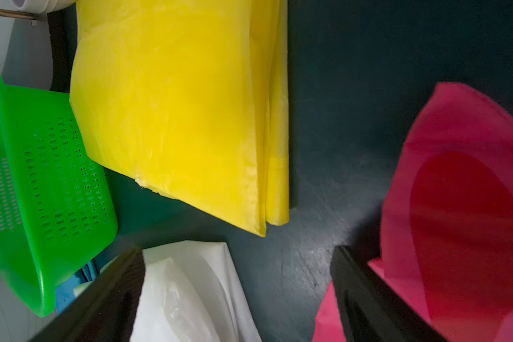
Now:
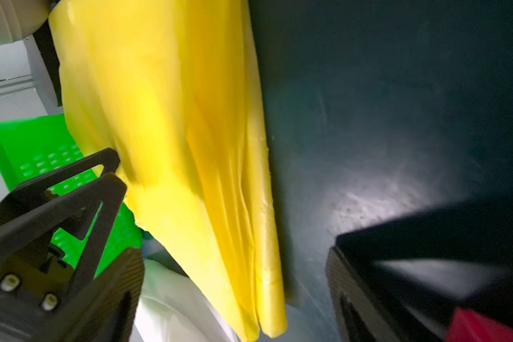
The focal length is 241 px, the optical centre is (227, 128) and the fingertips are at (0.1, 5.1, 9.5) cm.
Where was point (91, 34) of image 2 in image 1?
out of view
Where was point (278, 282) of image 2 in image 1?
[286, 170]
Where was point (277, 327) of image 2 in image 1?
[282, 214]
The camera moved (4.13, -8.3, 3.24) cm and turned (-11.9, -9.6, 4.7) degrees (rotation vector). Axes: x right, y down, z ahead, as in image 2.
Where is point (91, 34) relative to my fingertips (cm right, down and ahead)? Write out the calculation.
Same point in image 1: out of view, so can't triangulate
Depth ≈ 15.3 cm
Right of the camera ≈ -8.6 cm
Down from the camera ≈ -5.6 cm
Offset = (right, down, depth) - fingertips = (-8.6, -5.6, 15.3) - (0.1, 5.1, 9.5) = (-8.7, -10.7, 5.8) cm
If I closed now, would that point be between the fingertips? no
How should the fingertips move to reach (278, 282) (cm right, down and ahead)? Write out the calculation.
Same point in image 1: (286, 170)
Lens distortion: small
With the camera's turn undone = (286, 170) rotated by (11.9, 9.6, -4.7) degrees = (331, 114)
Shift in y = 114 - 282 = -168 px
Pixels from centre = 114 - 128 = -14 px
Depth = (focal length × move down - pixels from centre × move ahead) / shift = (241 × (-8.3) - (-14) × 3.24) / (-168) = (-2000.3 - (-45.36)) / (-168) = -1954.94 / (-168) = 11.6 cm
Right of the camera ≈ 2.5 cm
Down from the camera ≈ 6.9 cm
Offset = (right, down, depth) - fingertips = (2.5, 6.9, 11.6) - (0.1, 5.1, 9.5) = (2.4, 1.8, 2.1) cm
If I closed now, would that point be between the fingertips? no
